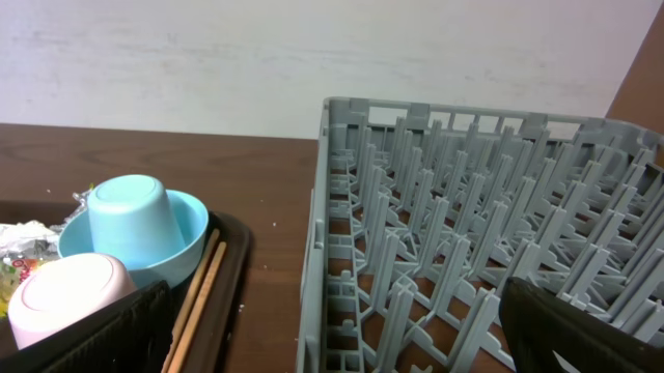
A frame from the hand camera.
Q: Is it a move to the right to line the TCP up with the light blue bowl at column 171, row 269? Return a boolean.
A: false
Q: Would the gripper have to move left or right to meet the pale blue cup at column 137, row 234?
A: left
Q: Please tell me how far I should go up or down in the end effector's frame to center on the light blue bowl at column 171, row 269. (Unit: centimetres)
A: down 10.4 cm
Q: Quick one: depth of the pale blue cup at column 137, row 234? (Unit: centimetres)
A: 26.2 cm
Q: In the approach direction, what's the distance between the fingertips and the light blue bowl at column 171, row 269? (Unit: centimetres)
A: 14.6 cm
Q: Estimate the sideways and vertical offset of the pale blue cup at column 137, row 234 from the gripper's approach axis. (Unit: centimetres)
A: left 15.1 cm and down 7.3 cm
